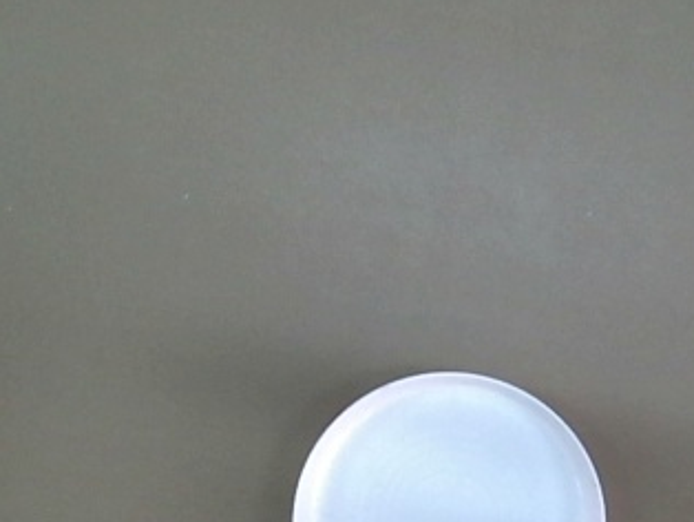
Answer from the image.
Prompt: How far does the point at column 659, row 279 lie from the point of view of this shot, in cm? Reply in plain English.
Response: The point at column 659, row 279 sits 48.9 centimeters from the camera.

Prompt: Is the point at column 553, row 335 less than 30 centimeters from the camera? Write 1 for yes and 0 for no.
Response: 0

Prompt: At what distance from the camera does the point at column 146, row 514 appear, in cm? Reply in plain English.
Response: In this image, the depth of the point at column 146, row 514 is roughly 53.7 centimeters.

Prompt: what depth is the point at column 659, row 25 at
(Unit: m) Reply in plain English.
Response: From where the picture was taken, the point at column 659, row 25 is about 0.492 meters away.

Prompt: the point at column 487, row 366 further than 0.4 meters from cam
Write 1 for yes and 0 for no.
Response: 1

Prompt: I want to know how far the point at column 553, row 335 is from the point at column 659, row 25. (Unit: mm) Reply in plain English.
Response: The point at column 553, row 335 and the point at column 659, row 25 are 190 millimeters apart.

